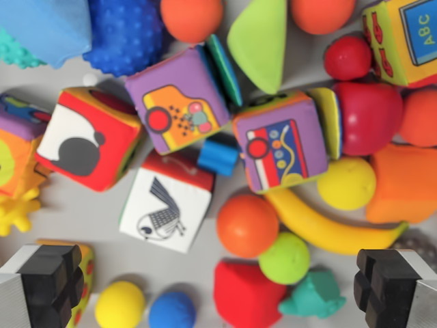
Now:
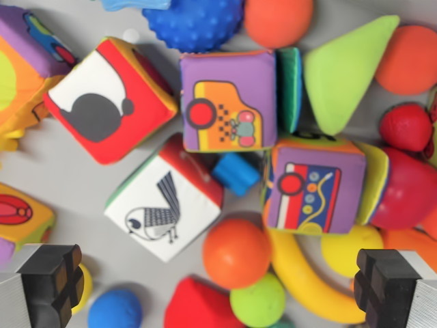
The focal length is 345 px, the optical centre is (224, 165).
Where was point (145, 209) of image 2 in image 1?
[149, 215]
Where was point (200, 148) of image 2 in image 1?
[170, 148]
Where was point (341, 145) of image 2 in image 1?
[289, 99]
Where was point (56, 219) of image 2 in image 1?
[94, 252]
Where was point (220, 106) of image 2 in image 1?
[171, 107]
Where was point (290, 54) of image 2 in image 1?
[210, 41]
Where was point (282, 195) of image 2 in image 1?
[254, 160]
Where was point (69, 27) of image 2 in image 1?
[40, 93]
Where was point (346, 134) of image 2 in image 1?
[298, 87]
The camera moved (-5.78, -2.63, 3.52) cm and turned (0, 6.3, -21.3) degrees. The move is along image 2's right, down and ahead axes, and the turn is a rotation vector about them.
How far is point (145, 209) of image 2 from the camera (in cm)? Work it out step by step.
Same point in image 1: (149, 215)
Lens distortion: small
Corrected for the turn = (149, 215) rotated by (0, -6.3, 21.3) degrees = (95, 178)
Parallax in x = 95 - 145 = -50 px
Pixels from centre = 95 - 224 = -129 px
Depth = (focal length * move right - pixels from centre * move ahead) / parallax = (345 * (-5.78) - (-129) * 3.52) / (-50) = (-1994.1 - (-454.08)) / (-50) = -1540.02 / (-50) = 30.8 cm
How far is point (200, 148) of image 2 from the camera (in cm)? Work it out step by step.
Same point in image 1: (170, 148)
Lens distortion: small
Corrected for the turn = (170, 148) rotated by (0, -6.3, 21.3) degrees = (141, 122)
Parallax in x = 141 - 200 = -59 px
Pixels from centre = 141 - 224 = -83 px
Depth = (focal length * move right - pixels from centre * move ahead) / parallax = (345 * (-5.78) - (-83) * 3.52) / (-59) = (-1994.1 - (-292.16)) / (-59) = -1701.94 / (-59) = 28.8 cm
